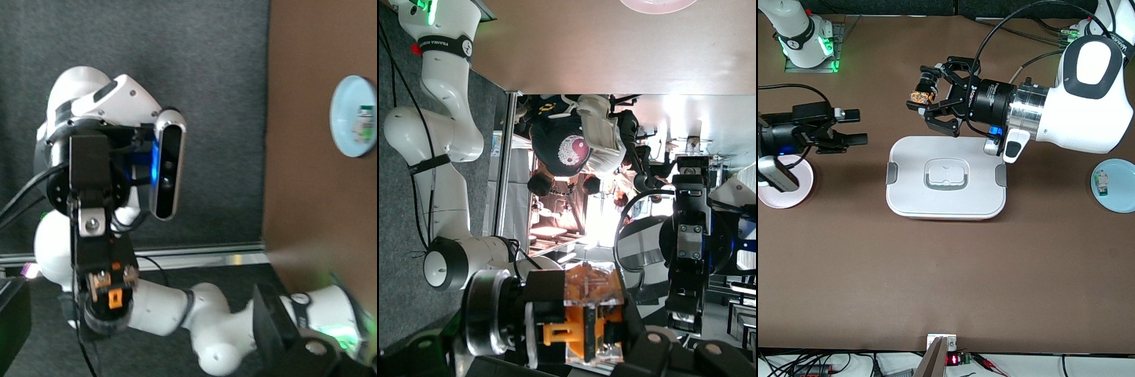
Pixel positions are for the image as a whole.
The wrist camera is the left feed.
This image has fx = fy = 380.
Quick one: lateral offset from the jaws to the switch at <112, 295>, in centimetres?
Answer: Left: 2.8 centimetres
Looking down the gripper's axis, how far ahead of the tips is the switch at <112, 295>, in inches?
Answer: 3.4 inches
